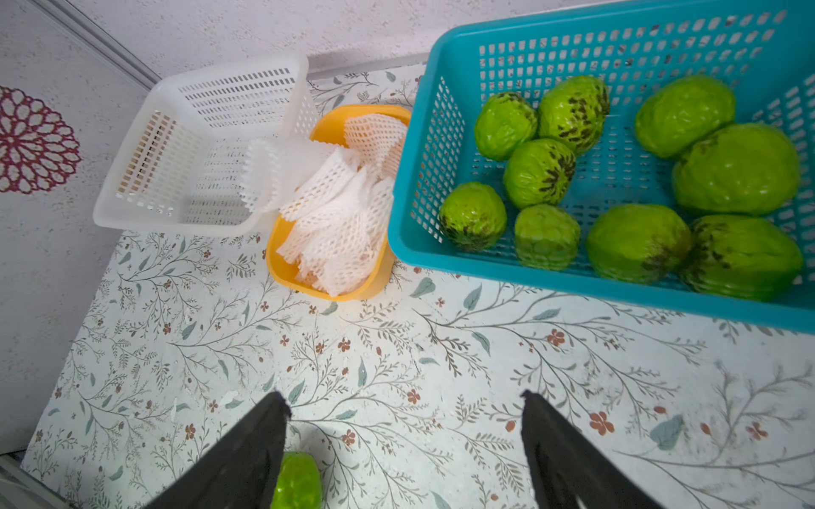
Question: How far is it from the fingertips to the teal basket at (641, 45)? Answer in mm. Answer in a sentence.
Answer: The separation between the fingertips and the teal basket at (641, 45) measures 385 millimeters.

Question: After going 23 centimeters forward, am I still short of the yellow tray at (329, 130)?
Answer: yes

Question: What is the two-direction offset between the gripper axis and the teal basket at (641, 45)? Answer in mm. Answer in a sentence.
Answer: The alignment correction needed for the teal basket at (641, 45) in the gripper's frame is 233 millimeters to the right and 131 millimeters up.

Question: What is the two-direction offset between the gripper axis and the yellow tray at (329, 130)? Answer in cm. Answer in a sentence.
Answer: Aligning the claw with the yellow tray at (329, 130) in the gripper's own frame takes 11.4 centimeters to the left and 4.7 centimeters up.

